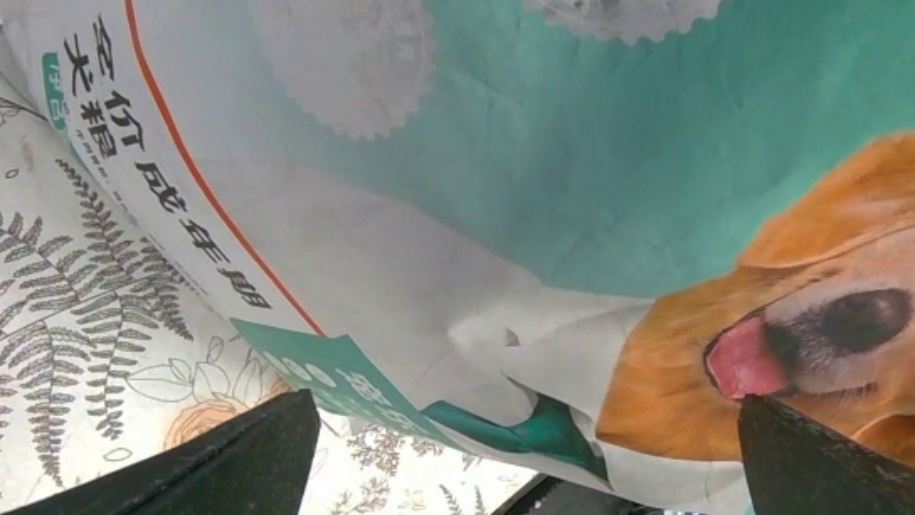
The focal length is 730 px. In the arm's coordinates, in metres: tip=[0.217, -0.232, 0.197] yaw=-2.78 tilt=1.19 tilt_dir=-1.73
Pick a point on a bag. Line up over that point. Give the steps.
Bag: pixel (587, 170)
Spot straight below the gripper: (135, 385)
Offset right in the image: about -0.020 m, ignoring height (the point only appears right of the landing spot because of the viewpoint)
Offset up in the image: about 0.041 m
Image right, in the arm's axes = (cos(yaw), sin(yaw)) = (cos(-2.78), sin(-2.78)) = (-0.935, -0.354)
Image up, in the arm's axes = (-sin(yaw), cos(yaw)) = (0.354, -0.935)
Move = offset right * image right + offset up * image up = -0.020 * (-0.935, -0.354) + 0.041 * (0.354, -0.935) = (0.033, -0.031) m
Goal = tip + move = (0.217, -0.232) + (0.033, -0.031) = (0.250, -0.263) m
Distance to move = sqrt(0.033^2 + (-0.031)^2) = 0.045 m
Lined up before the move (within 0.02 m)? 0.045 >= 0.02, so no
